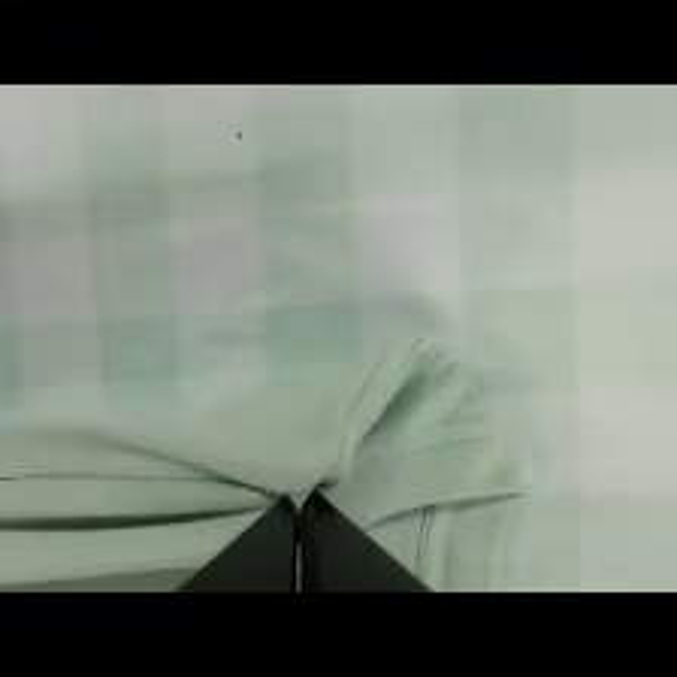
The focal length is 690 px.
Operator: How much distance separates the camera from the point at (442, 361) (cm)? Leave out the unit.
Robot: 26.6
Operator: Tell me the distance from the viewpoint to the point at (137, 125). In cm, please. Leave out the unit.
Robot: 29.4
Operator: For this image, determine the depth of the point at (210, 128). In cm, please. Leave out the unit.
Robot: 28.6
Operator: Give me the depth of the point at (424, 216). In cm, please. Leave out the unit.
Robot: 26.7
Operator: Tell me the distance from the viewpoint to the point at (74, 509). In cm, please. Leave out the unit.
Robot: 27.9
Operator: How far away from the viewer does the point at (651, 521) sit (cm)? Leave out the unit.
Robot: 25.6
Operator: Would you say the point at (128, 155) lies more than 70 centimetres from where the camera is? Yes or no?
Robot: no
